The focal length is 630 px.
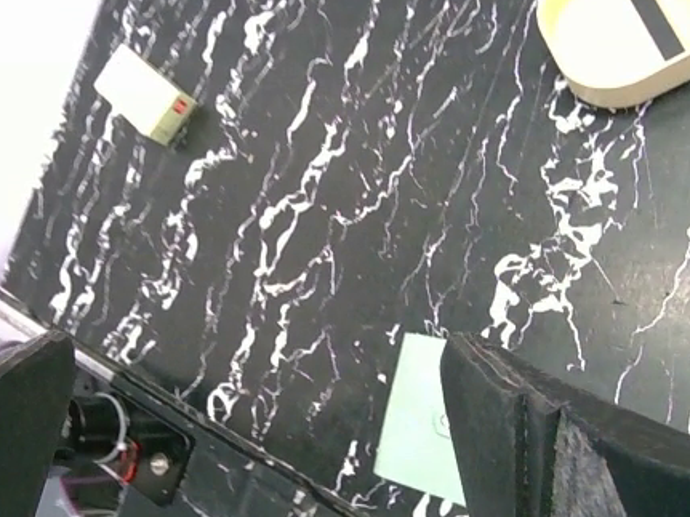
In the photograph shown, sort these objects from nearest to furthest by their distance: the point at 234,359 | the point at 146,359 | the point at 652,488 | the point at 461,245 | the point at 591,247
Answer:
the point at 652,488 → the point at 591,247 → the point at 461,245 → the point at 234,359 → the point at 146,359

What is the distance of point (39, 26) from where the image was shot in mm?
715

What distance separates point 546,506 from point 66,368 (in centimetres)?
10.4

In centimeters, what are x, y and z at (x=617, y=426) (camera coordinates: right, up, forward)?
(3.8, -2.3, 9.0)

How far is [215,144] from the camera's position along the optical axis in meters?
0.61

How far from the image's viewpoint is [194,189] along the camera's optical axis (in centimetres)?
60.8

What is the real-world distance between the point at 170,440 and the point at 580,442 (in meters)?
0.52

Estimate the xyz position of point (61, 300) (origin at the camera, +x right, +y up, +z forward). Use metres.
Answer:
(-0.313, -0.046, 0.670)

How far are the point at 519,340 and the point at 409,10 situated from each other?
0.940 feet

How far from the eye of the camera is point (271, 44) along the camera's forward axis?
599 millimetres

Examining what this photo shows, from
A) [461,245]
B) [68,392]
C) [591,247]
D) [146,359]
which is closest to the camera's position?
[68,392]

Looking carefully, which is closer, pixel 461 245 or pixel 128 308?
pixel 461 245

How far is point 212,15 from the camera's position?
64.5 cm

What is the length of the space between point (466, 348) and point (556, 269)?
1.068 feet

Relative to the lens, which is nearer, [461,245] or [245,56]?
[461,245]

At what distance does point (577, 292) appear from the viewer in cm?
42.8

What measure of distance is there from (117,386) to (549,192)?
425 mm

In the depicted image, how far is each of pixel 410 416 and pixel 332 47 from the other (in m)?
0.33

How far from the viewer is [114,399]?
56.6 cm

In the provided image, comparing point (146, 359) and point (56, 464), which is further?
point (146, 359)

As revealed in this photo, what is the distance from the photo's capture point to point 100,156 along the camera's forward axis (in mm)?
687

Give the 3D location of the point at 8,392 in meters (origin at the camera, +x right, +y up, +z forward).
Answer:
(-0.060, -0.024, 0.106)

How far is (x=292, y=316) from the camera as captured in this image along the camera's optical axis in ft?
1.73
